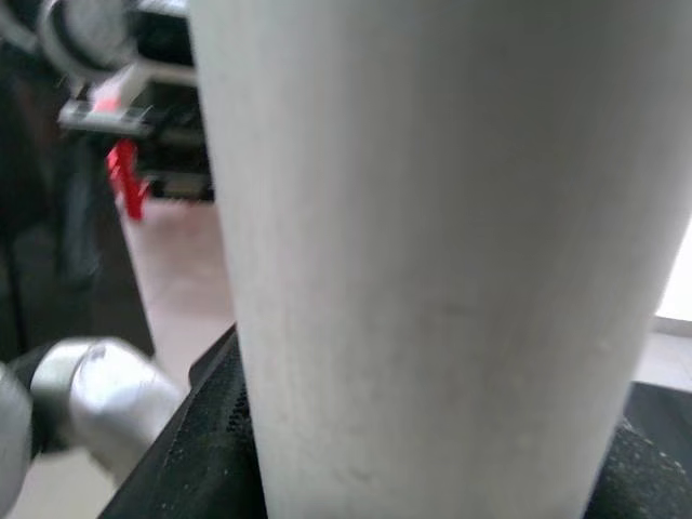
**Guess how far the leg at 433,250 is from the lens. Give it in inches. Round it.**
about 2 inches

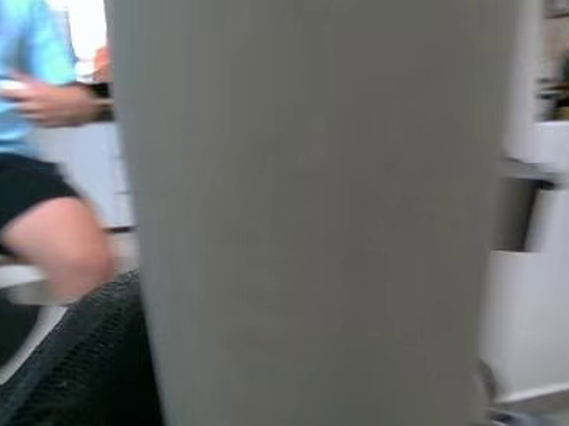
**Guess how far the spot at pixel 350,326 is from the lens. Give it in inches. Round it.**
about 2 inches

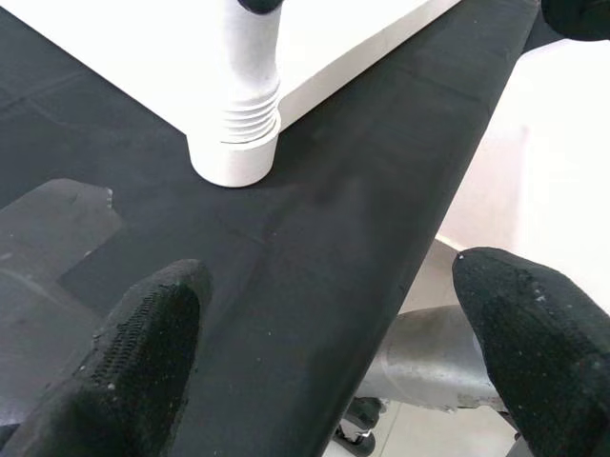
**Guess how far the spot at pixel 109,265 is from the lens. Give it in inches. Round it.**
about 8 inches

